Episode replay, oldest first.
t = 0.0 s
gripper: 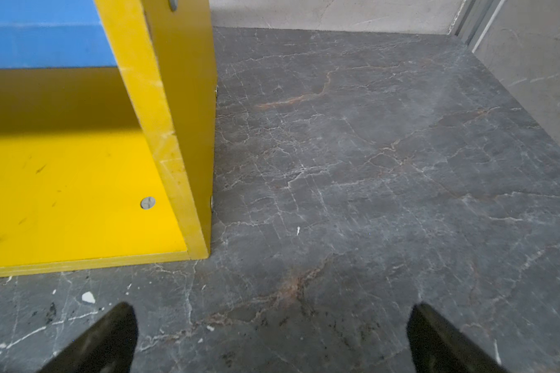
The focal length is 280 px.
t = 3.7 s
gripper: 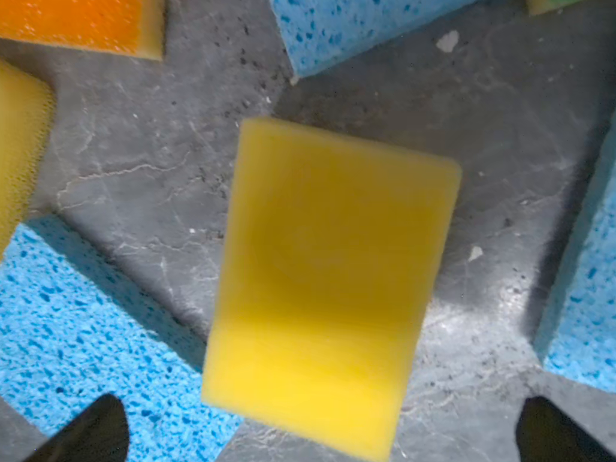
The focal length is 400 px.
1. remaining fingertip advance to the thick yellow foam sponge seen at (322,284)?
4.1 cm
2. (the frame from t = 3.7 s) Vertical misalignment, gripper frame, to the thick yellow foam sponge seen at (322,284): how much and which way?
up 0.2 cm
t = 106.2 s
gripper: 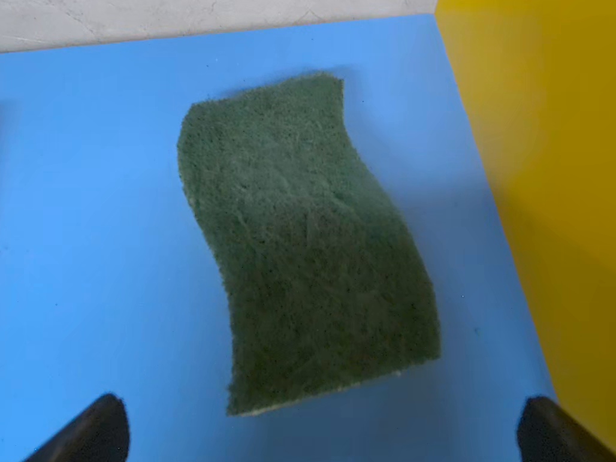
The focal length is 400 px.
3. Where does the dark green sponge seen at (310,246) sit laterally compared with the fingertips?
left 0.3 cm
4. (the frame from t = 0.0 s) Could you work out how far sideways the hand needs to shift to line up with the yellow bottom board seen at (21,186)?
left 17.8 cm
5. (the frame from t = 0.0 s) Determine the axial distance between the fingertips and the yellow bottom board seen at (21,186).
11.0 cm
